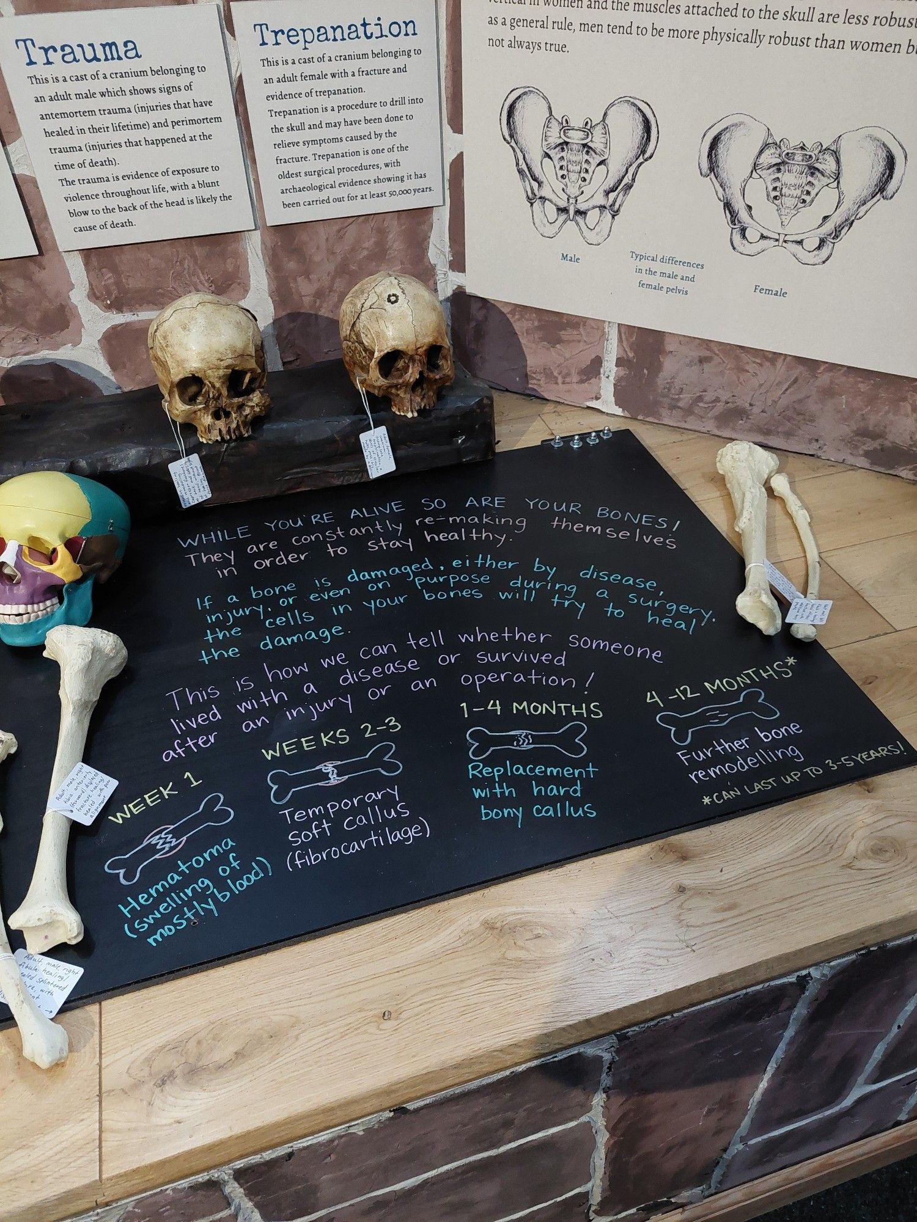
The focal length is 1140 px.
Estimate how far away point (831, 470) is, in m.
1.20
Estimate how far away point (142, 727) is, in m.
0.93
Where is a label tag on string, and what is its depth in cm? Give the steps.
Pixel: (375, 443)
Opposite edges: (360, 382), (383, 474)
Apparent size = sqrt((383 - 360)**2 + (474 - 382)**2) = 95 px
Physical size ~ 9.5 cm
Distance = focal length * physical size / apparent size = 1140 * 9.5 / 95 = 114.0 cm
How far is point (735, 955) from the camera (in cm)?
78.9
